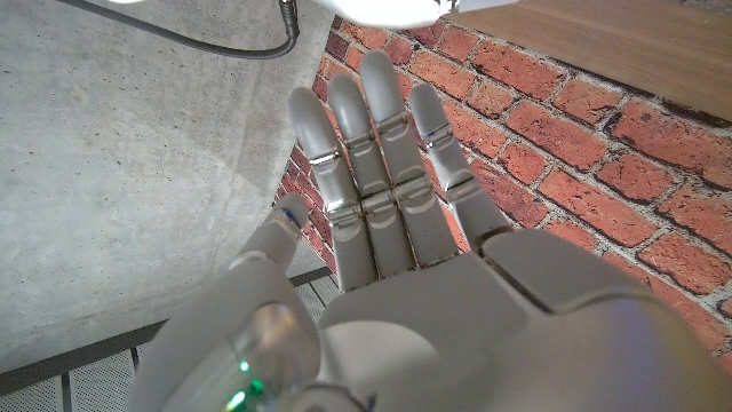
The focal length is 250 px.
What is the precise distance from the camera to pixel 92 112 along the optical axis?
684mm

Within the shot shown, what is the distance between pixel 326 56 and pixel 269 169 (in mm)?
518

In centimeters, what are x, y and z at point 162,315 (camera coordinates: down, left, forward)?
(47.2, 98.5, 127.0)

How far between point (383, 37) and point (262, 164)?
0.686m

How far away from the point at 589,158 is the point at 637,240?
0.507 ft

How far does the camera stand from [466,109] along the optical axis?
0.616m

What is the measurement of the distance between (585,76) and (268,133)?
0.996 m

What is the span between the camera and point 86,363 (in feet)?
3.424

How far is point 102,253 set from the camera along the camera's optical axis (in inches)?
35.75

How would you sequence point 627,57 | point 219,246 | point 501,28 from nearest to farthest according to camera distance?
1. point 627,57
2. point 501,28
3. point 219,246

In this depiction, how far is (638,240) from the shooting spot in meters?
0.449

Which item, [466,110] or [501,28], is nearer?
[501,28]

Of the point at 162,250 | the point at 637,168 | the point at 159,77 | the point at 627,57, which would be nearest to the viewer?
the point at 627,57

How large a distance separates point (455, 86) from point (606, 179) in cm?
35.4

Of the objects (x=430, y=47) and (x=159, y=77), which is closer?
(x=430, y=47)

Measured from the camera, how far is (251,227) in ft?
4.270

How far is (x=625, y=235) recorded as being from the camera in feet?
1.508

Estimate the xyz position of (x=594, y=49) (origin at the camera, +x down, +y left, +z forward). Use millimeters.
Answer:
(-233, -365, 396)

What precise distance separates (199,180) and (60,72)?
43.4 centimetres

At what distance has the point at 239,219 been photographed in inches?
48.14

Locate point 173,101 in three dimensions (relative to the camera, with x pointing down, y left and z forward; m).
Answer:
(-0.316, 0.578, 0.786)

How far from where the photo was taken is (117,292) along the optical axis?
1037mm
